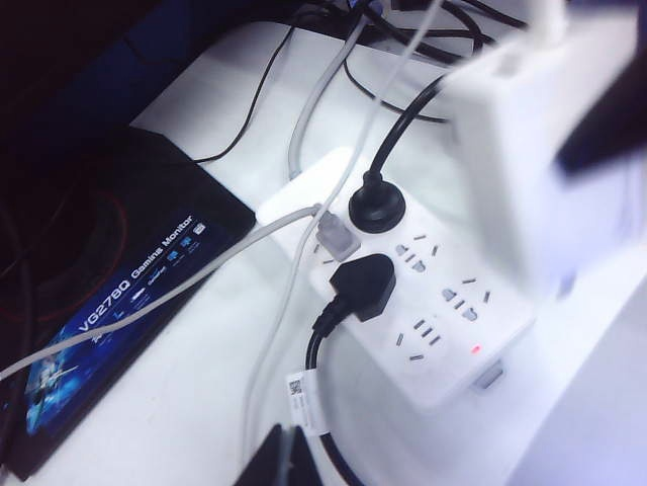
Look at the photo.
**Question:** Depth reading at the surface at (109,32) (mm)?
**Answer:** 276 millimetres.

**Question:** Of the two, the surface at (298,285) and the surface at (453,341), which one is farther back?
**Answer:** The surface at (298,285).

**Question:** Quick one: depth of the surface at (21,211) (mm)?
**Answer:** 306 millimetres.

